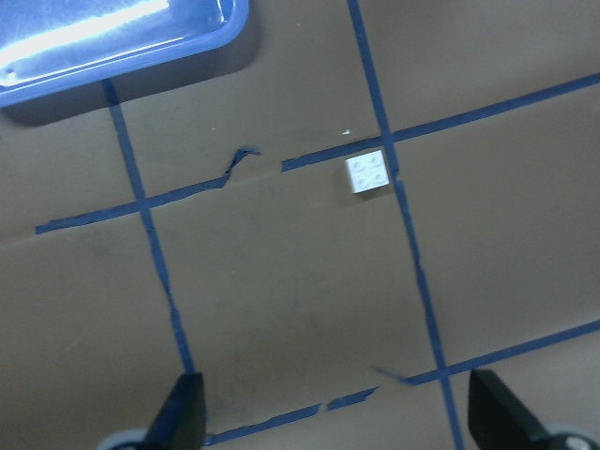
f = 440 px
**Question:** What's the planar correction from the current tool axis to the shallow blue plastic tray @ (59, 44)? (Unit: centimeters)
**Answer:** Left by 23.4 centimeters, then up by 19.5 centimeters

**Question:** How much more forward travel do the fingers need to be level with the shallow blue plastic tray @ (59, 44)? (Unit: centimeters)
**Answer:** 25.8 centimeters

